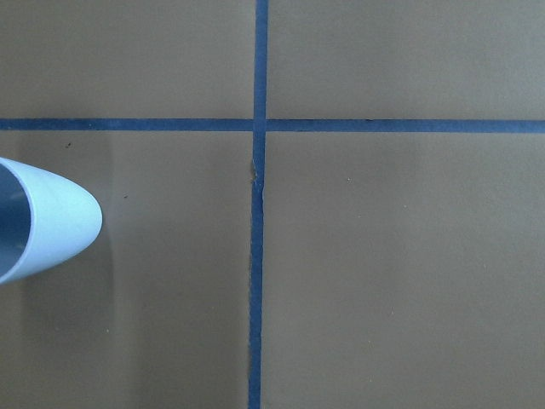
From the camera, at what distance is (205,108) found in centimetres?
32.3

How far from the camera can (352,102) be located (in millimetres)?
317

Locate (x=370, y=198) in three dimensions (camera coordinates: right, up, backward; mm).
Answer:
(78, 3, -317)

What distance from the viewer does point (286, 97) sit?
0.320 meters

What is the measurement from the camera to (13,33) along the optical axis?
1.083 ft

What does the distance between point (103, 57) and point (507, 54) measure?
32.7cm

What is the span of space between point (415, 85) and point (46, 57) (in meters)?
0.305

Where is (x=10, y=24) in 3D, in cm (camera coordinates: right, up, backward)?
(-22.2, 15.1, -33.0)

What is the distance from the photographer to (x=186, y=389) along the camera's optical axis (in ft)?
1.062

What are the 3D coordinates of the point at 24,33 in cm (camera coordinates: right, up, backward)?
(-21.0, 14.3, -33.0)

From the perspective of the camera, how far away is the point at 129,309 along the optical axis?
0.326m

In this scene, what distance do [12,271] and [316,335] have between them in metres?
0.217

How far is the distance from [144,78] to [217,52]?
6.4cm

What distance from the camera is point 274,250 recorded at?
32.0 cm

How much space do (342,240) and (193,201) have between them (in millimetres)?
126

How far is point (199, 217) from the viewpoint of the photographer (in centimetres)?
32.3

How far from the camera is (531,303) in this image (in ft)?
1.022

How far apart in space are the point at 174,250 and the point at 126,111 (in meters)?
0.122
